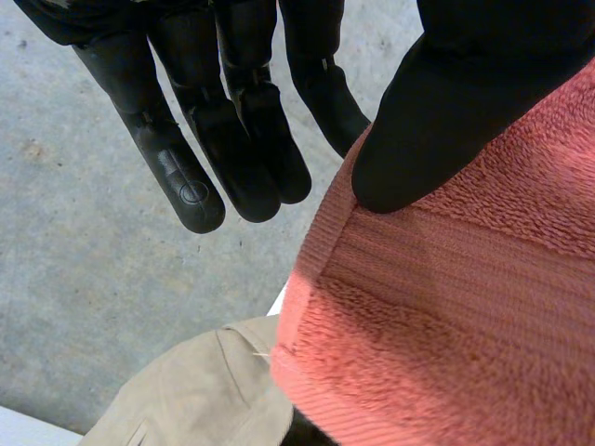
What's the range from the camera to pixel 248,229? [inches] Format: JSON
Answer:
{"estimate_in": 23.1}
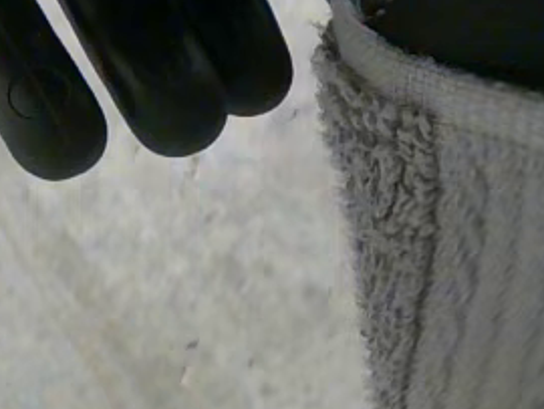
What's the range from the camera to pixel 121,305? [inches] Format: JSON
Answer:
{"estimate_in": 28.2}
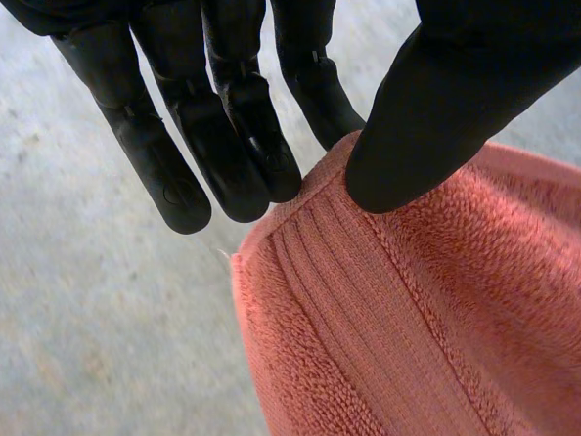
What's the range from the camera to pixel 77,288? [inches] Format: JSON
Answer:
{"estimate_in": 23.4}
